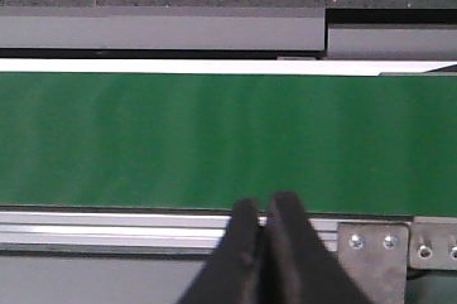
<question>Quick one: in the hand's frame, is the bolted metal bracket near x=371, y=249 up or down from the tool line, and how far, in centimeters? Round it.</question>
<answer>Move 11 centimeters down.</answer>
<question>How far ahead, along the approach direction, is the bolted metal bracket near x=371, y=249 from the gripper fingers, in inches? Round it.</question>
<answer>Close to 6 inches.</answer>
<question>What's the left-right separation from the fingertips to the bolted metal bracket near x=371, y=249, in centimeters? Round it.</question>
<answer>About 5 centimeters to the right.</answer>
